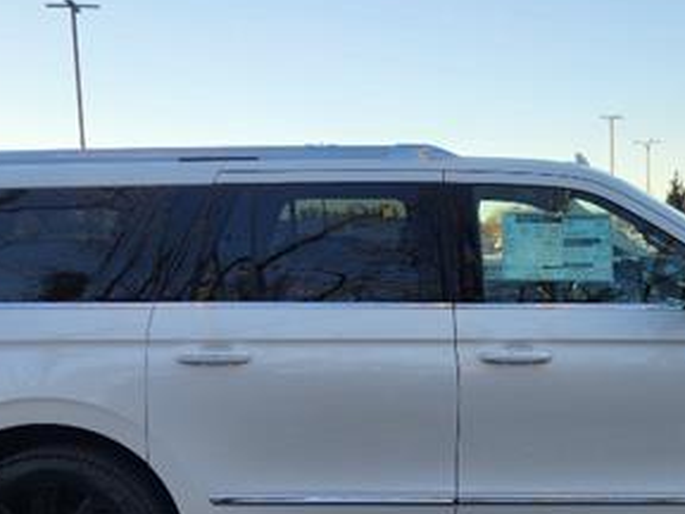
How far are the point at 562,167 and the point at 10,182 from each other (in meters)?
2.15

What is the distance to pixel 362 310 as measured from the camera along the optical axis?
150 inches

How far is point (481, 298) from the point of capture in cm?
383

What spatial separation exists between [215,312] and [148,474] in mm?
684

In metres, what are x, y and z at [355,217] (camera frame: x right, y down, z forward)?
(0.05, -0.15, 3.94)

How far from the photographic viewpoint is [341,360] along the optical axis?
12.4ft

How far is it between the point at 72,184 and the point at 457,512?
195cm

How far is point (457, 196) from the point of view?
3952 mm

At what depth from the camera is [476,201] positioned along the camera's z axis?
3.95 metres

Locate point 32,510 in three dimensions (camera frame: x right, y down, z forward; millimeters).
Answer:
(-1170, 961, 3837)

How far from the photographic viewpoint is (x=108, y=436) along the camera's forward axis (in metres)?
3.83

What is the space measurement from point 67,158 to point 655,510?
2706 mm

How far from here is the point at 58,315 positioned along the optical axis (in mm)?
3868

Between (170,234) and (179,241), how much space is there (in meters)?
0.05

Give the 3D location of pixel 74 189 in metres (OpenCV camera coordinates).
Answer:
(-1.02, -0.25, 4.00)

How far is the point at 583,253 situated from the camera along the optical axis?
389 centimetres

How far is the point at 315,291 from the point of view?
387cm

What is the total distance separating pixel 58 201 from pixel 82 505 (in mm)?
1163
